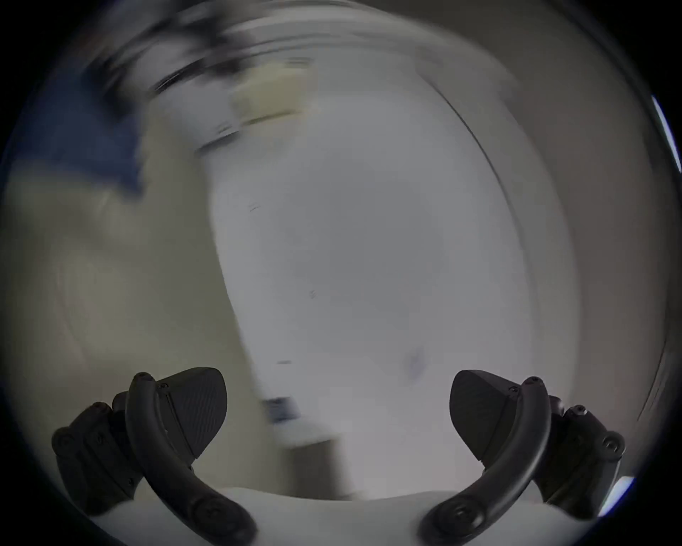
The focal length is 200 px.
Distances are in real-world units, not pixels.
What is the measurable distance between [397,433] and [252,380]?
3.624 ft

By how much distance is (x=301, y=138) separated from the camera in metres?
1.23

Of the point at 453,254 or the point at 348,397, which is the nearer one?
the point at 348,397

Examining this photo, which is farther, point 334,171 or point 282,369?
point 334,171

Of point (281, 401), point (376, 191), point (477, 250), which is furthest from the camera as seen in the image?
point (477, 250)

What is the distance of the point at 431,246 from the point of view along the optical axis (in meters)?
1.35

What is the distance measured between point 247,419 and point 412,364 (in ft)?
3.50

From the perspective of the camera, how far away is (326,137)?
1.27 metres

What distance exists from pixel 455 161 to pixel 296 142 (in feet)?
4.69

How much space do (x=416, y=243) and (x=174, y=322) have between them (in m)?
1.38

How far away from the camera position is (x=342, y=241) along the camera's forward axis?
3.982 feet

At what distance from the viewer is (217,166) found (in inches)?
42.65

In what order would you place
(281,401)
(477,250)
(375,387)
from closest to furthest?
1. (281,401)
2. (375,387)
3. (477,250)

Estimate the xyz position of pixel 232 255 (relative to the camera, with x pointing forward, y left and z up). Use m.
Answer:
(1.061, 0.627, 0.105)

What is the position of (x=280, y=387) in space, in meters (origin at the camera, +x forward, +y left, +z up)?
(1.041, 0.360, -0.678)

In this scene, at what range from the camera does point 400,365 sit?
1215 mm

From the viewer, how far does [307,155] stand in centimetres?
122.4

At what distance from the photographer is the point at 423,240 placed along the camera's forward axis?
133.7 centimetres

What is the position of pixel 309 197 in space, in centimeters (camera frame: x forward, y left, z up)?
(119.6, 20.0, 47.2)

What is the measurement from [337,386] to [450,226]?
55.25 inches

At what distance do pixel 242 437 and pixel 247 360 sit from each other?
1.555ft

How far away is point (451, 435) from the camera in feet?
4.13

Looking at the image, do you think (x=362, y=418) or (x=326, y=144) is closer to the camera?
(x=362, y=418)
